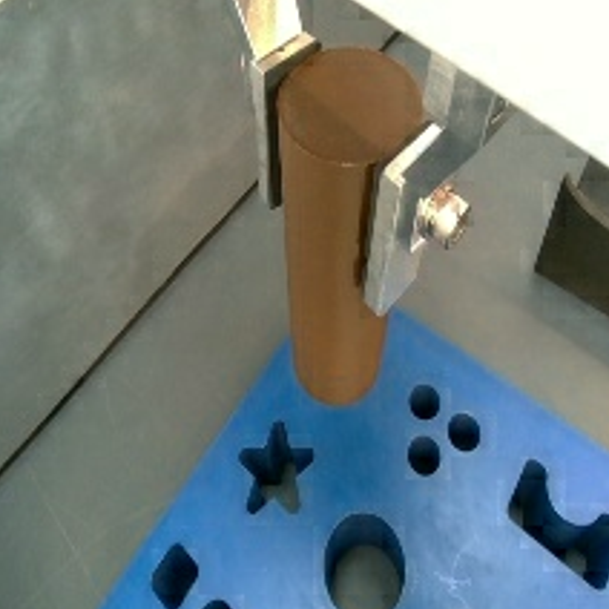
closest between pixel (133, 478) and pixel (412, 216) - pixel (412, 216)
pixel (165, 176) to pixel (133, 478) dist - 20.0 cm
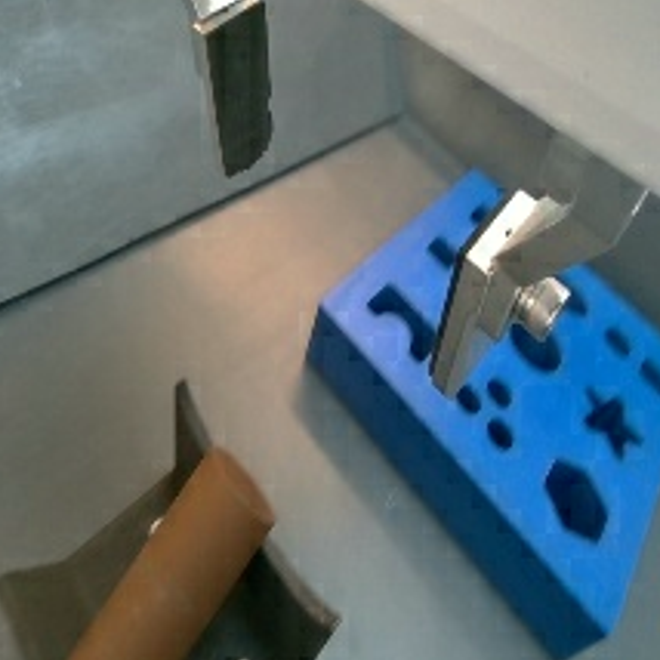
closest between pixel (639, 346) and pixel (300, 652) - pixel (300, 652)
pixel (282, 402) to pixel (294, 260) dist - 11.3 cm
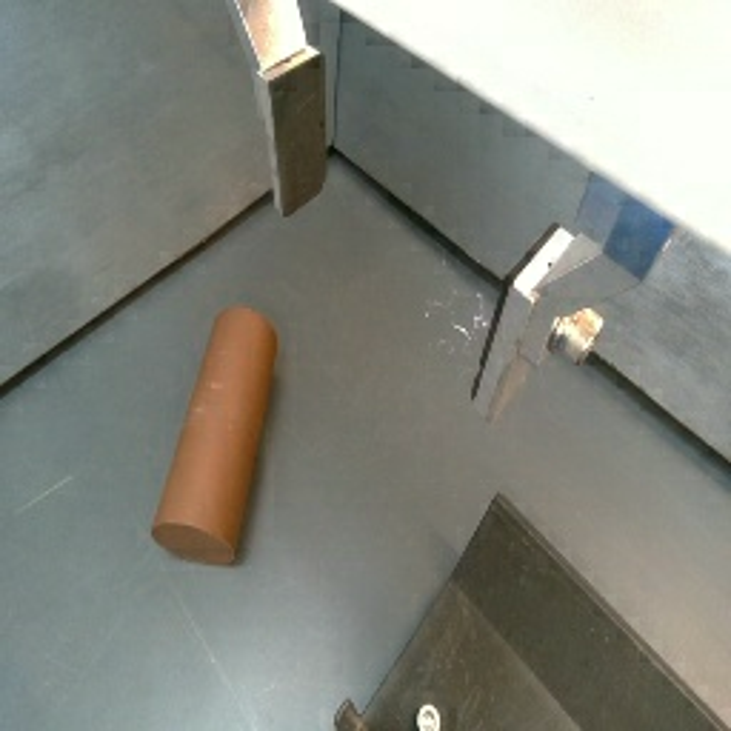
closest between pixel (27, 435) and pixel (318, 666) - pixel (318, 666)
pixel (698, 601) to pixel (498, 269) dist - 18.2 cm
